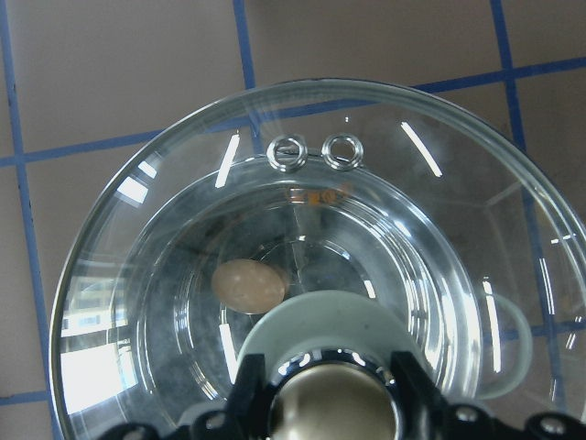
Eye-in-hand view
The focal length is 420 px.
[request] How wide does the egg measure?
[reply] That'd be about 0.039 m.
[request] From this vantage point, how far off is the egg?
[reply] I'd estimate 0.296 m.
